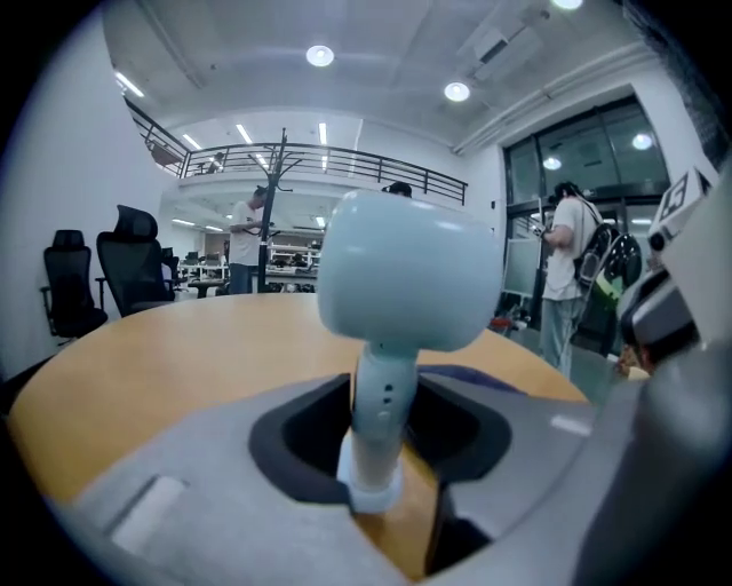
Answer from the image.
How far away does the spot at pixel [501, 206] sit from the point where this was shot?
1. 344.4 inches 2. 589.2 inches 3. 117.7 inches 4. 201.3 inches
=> 3
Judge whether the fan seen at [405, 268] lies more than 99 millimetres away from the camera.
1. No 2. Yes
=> 1
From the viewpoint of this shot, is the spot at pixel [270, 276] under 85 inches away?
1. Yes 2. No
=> 1
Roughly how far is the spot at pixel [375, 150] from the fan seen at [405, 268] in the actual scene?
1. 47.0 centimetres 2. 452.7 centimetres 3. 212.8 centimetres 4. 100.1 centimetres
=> 2
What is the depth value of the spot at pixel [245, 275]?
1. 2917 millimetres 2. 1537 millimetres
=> 2
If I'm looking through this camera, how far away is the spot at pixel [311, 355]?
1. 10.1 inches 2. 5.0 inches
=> 1
